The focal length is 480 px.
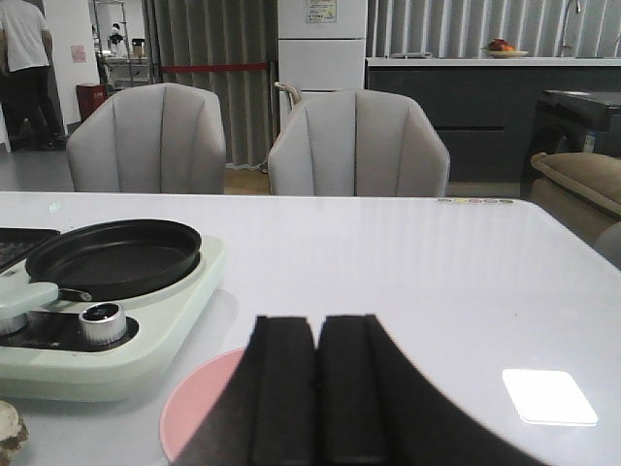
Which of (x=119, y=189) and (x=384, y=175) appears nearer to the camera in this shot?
(x=384, y=175)

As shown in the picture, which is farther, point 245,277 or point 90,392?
point 245,277

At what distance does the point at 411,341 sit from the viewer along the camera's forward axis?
1.571 ft

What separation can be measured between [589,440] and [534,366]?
0.088 metres

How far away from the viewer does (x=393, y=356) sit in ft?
0.307

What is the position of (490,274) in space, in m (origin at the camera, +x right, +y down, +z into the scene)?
(0.236, 0.068, 0.620)

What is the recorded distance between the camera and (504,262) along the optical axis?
656mm

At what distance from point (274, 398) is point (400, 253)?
61.7cm

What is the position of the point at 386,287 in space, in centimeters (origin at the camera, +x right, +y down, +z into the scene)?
(9.7, 8.1, 58.4)

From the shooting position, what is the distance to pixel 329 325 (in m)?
0.109

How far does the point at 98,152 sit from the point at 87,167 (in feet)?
0.181

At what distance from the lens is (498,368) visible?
440 millimetres

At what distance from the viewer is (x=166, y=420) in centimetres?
29.6

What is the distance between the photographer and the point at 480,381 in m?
0.423

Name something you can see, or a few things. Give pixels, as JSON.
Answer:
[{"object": "pink bowl", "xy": [199, 409]}]

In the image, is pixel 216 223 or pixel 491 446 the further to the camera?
pixel 216 223

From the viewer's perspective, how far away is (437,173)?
49.54 inches

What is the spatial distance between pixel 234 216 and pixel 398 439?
77.0 cm
